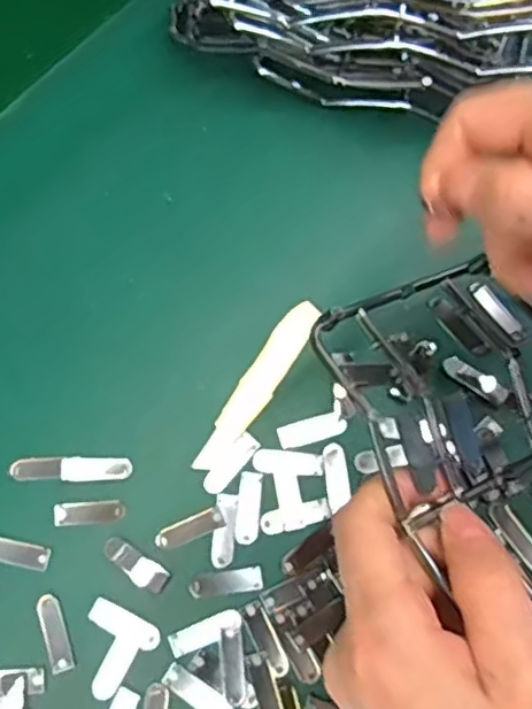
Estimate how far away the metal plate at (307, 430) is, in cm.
29.2
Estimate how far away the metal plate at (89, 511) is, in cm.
28.4
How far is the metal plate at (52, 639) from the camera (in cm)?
27.3
